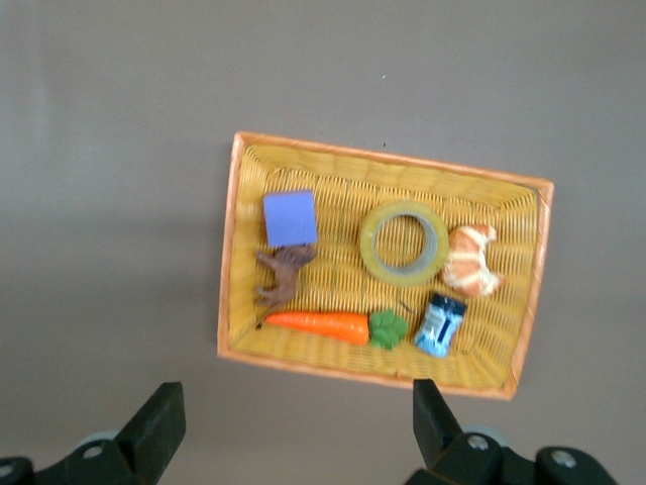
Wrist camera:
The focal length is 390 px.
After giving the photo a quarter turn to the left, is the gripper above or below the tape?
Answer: Below
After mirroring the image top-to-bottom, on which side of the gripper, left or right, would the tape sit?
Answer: Right
